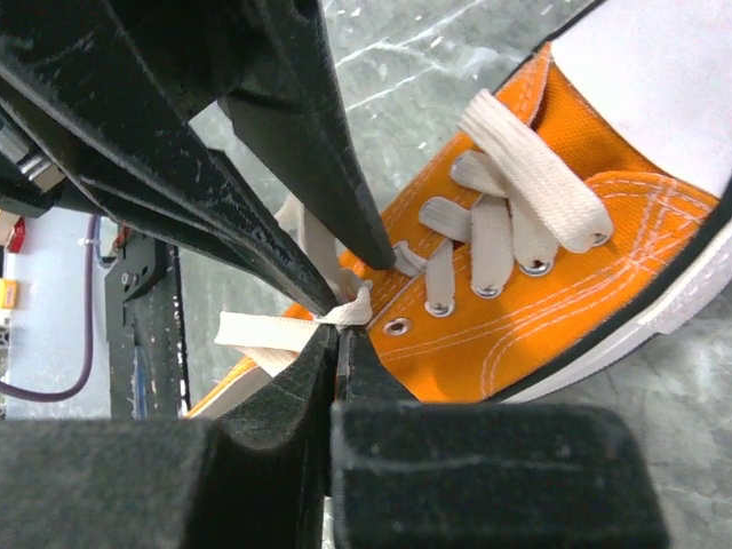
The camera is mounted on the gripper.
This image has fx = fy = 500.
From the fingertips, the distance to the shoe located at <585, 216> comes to seven centimetres.
